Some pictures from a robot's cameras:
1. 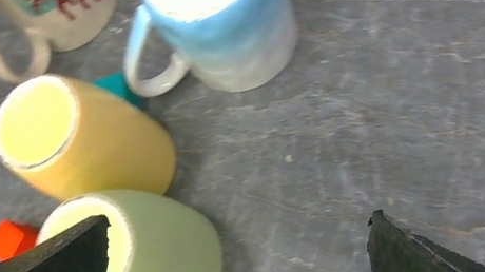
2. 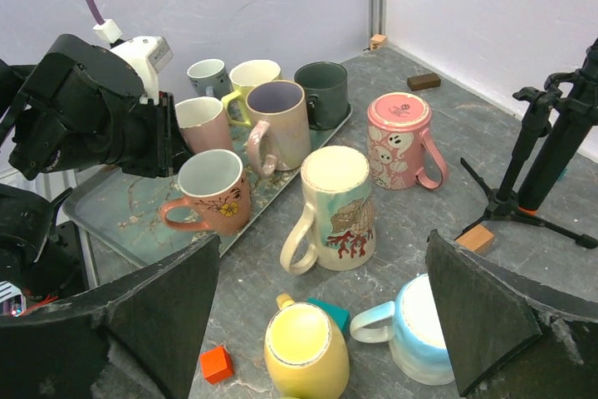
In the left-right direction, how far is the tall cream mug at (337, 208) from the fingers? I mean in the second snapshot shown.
Right: 13mm
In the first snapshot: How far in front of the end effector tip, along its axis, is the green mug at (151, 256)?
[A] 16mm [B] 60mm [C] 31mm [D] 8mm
C
